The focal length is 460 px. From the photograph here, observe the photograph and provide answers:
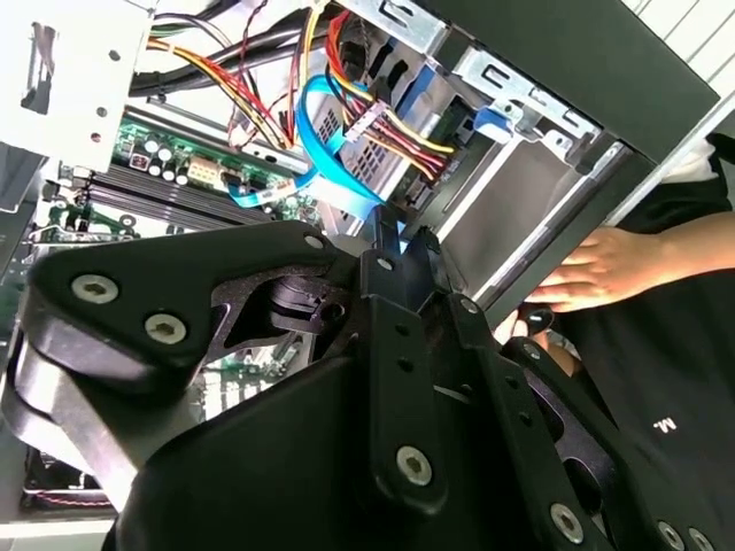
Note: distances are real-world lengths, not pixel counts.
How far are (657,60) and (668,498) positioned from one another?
0.547 feet

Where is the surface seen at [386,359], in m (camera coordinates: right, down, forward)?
(0.004, 0.016, 0.083)

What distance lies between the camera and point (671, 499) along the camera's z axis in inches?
3.44

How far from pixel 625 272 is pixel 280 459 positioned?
50.4cm

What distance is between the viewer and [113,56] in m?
0.14

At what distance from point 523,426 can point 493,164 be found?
161 millimetres

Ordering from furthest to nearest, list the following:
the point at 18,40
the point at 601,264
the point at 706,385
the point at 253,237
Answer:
1. the point at 706,385
2. the point at 601,264
3. the point at 18,40
4. the point at 253,237

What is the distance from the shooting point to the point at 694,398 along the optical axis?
607mm

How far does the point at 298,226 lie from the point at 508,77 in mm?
111

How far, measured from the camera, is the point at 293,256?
0.10 m

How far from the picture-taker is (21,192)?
185mm

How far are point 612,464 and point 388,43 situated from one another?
24.6 cm

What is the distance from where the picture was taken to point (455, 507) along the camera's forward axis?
0.07 m

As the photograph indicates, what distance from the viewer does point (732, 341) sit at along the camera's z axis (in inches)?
23.63

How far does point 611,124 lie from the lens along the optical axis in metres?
0.19

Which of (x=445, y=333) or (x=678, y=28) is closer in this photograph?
(x=445, y=333)

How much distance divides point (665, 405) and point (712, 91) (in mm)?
573

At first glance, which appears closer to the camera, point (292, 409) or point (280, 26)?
point (292, 409)

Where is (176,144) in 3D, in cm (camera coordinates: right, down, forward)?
(-13.1, -8.9, 31.1)

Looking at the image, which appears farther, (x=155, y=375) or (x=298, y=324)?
(x=298, y=324)

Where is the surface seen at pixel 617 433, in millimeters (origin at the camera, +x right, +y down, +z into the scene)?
(57, 36, 102)

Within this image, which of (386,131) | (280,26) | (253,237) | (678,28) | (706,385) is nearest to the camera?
(253,237)

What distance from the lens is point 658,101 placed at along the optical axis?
0.19 m
